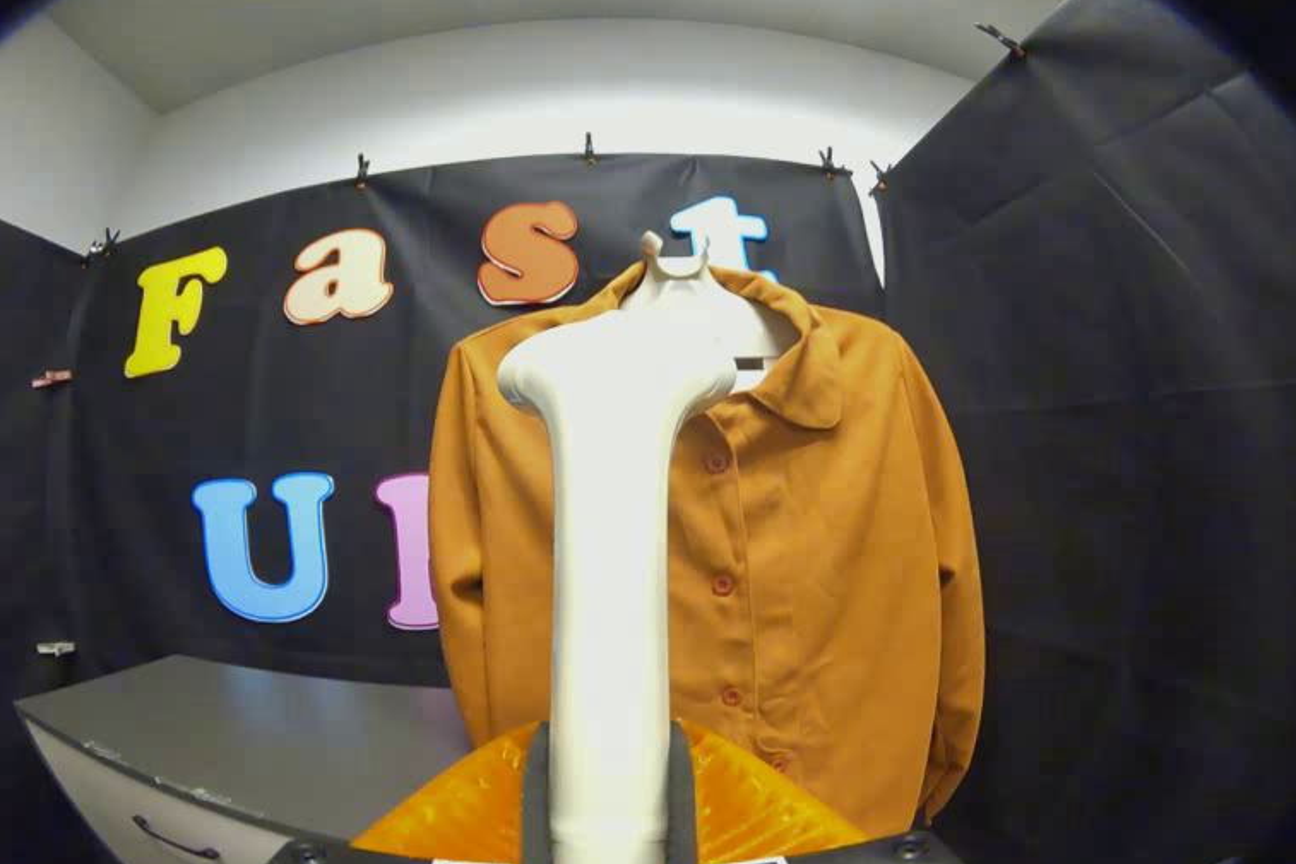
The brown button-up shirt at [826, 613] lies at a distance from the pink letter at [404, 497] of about 77.5 cm.
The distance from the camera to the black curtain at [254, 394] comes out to 92.9 cm.
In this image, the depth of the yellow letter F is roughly 90.3 cm.
